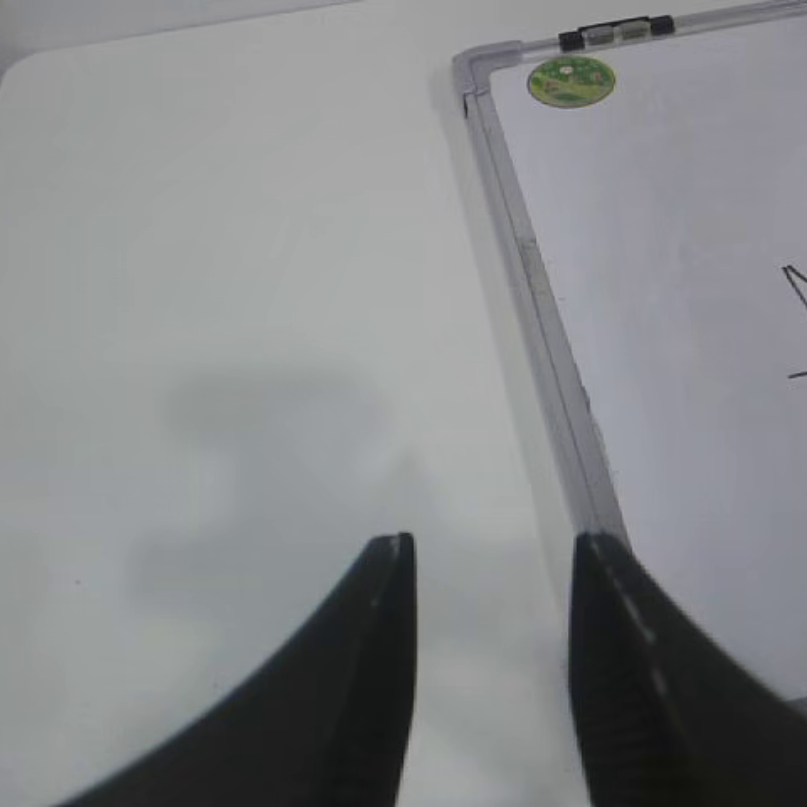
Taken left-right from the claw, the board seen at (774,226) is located 0.159 metres to the right.
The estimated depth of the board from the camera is 0.459 metres.
